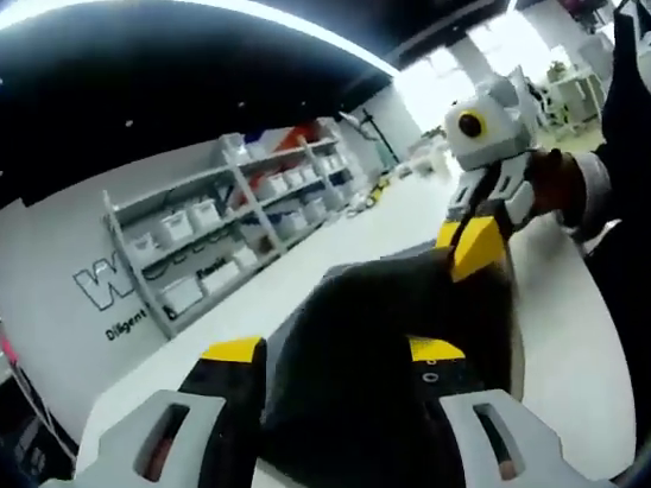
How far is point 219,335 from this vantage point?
587 mm

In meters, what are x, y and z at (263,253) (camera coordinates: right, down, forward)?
(-0.824, 0.130, 3.271)

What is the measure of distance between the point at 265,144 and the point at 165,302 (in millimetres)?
3187

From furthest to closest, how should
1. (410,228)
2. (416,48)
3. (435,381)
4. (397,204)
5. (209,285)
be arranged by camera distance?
(416,48) → (209,285) → (397,204) → (410,228) → (435,381)

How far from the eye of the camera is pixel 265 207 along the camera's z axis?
360.2cm

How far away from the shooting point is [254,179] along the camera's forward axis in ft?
11.619

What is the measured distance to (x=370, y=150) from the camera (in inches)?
211.99

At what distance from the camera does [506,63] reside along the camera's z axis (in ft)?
10.171

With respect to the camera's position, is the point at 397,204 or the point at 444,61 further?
the point at 444,61

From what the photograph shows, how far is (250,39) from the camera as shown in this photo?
194.6 centimetres

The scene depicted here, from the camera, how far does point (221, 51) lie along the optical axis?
6.156 ft

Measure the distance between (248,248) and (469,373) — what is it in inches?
125.78

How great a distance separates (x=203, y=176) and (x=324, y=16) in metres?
2.470

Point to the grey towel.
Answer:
(383, 359)

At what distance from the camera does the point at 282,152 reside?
11.033 ft

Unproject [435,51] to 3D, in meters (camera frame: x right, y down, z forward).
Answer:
(2.380, -4.089, 3.858)

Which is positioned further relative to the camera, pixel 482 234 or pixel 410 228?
pixel 410 228

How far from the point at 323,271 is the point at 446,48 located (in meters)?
5.801

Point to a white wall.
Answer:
(49,286)
